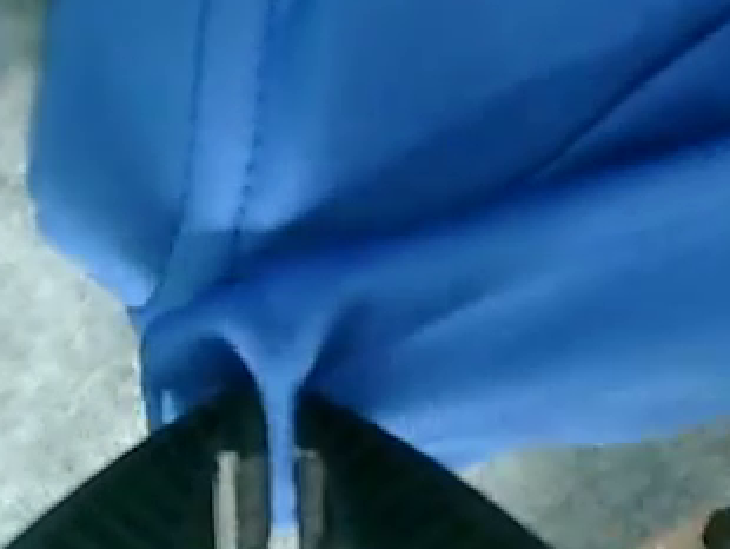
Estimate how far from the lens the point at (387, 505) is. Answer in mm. Roughly 110 millimeters.
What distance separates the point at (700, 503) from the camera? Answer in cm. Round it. Roughly 21 centimeters.
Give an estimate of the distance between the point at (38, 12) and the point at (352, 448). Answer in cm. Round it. Roughly 6 centimeters.
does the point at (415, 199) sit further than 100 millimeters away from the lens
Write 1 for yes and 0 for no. 1
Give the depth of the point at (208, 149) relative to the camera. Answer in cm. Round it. Roughly 12 centimeters.
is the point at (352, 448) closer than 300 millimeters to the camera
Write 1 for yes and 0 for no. 1
